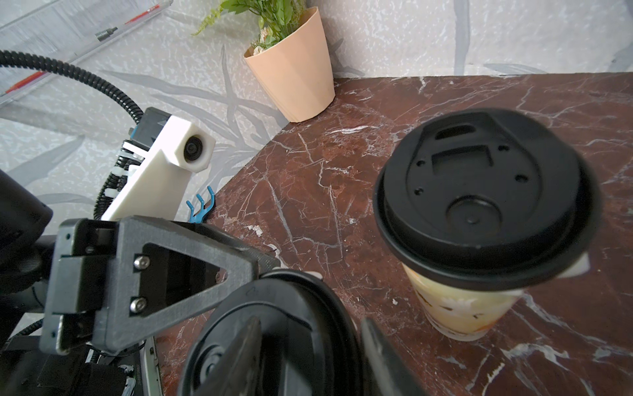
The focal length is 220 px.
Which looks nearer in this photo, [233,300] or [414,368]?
[233,300]

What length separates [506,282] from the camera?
0.085 metres

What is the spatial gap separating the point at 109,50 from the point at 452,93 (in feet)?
2.194

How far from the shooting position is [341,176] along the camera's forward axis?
41.4cm

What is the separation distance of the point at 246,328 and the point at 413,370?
0.206m

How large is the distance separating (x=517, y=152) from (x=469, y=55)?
464mm

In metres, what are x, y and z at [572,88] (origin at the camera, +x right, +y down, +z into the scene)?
(0.374, -0.147, 0.316)

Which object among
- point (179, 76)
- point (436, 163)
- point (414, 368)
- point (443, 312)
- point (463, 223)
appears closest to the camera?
point (463, 223)

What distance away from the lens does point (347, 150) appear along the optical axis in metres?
0.450

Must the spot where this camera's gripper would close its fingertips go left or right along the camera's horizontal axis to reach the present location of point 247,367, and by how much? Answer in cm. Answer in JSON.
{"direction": "left", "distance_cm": 2.1}

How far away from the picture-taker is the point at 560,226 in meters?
0.081

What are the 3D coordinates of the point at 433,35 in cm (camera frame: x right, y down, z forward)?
(25.1, -30.9, 44.9)

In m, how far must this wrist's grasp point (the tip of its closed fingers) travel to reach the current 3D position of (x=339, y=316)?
0.013

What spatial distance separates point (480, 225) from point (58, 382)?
443mm

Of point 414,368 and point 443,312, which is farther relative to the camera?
point 414,368

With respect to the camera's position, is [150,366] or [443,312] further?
[150,366]

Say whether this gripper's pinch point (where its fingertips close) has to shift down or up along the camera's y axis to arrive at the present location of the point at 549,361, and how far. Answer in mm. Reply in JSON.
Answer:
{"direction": "down", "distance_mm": 71}

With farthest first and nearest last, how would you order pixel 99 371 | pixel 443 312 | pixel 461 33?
pixel 461 33 > pixel 99 371 > pixel 443 312

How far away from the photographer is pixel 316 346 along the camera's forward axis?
3.21 inches

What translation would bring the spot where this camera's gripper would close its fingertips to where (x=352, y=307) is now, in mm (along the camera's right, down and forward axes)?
(52, 71, 173)

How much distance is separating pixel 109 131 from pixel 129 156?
0.426 m

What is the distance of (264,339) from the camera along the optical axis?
91 mm

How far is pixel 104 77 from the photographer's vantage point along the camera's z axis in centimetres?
44.6

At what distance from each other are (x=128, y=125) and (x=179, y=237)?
51.3cm

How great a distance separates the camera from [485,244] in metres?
0.084

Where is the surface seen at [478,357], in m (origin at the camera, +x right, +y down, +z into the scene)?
(0.151, 0.131, 0.198)

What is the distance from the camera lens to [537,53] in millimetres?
363
